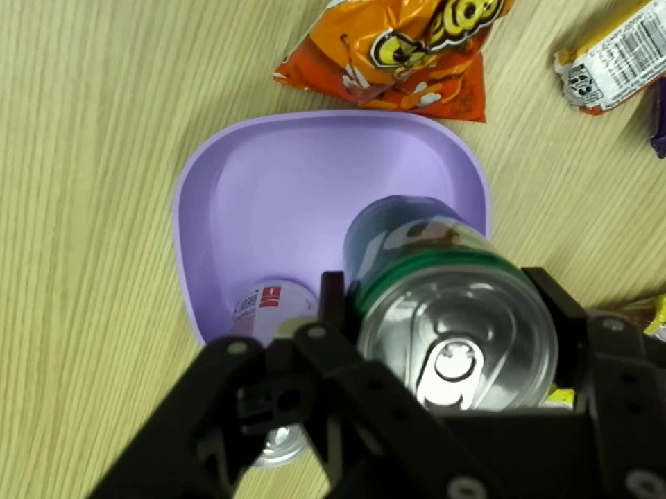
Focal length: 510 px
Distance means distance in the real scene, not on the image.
(1) Straight-line distance, point x=263, y=191 to point x=34, y=468?
Solution: 0.303 m
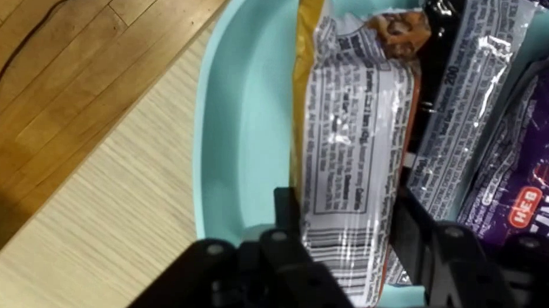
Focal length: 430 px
(2) Straight-line distance, point x=330, y=198 to point x=300, y=213?
Solution: 0.012 m
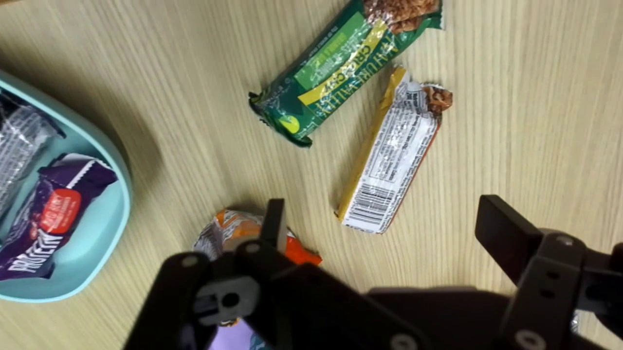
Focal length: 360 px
(3) Straight-line distance, point x=109, y=260 to point x=491, y=118?
Solution: 0.335 m
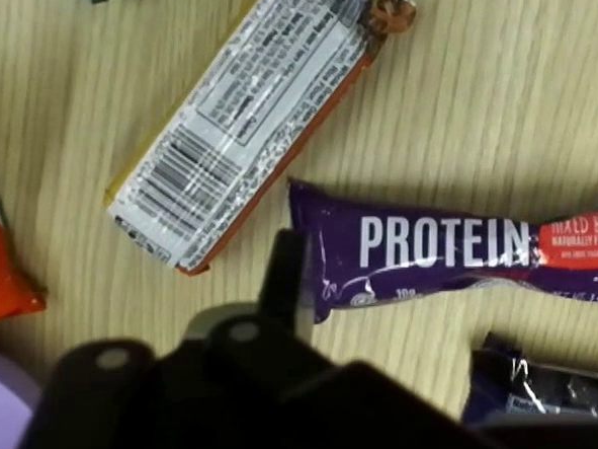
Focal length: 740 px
(4) Straight-line distance, point x=19, y=76 to point x=8, y=169?
Solution: 0.034 m
